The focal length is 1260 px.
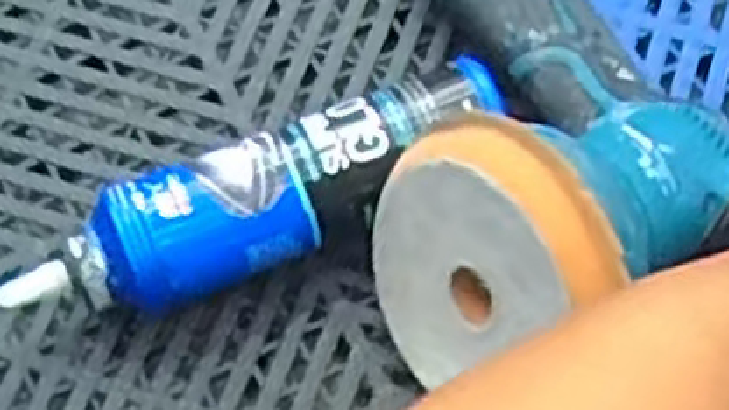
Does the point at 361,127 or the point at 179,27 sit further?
the point at 179,27

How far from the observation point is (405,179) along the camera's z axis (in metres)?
0.54

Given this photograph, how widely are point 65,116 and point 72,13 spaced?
68mm

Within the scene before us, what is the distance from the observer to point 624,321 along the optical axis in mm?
267

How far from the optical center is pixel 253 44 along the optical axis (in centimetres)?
69.3

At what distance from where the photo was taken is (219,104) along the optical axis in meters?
0.67

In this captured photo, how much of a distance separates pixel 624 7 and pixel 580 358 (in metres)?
0.46

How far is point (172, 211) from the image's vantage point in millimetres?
569

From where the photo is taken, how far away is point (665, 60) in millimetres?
679

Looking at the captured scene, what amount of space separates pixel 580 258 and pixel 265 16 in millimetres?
294

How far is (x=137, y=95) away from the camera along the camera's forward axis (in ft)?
2.22

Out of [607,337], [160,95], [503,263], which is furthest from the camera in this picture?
[160,95]

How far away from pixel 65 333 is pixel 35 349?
16 millimetres

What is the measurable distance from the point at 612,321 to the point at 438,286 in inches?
11.05

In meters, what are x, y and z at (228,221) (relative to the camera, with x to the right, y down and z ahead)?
(-0.062, 0.008, 0.571)

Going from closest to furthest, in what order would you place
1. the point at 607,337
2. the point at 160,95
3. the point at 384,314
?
the point at 607,337, the point at 384,314, the point at 160,95

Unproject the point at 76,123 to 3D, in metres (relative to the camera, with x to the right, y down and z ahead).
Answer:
(-0.154, -0.043, 0.670)

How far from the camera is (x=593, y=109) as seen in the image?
59.5 centimetres

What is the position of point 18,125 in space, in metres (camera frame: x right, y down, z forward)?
(-0.185, -0.042, 0.670)

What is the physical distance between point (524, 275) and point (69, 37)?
0.33 m

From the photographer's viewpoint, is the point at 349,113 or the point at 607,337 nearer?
the point at 607,337

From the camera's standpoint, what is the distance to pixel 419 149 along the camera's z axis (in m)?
0.53

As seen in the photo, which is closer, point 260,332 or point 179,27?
point 260,332
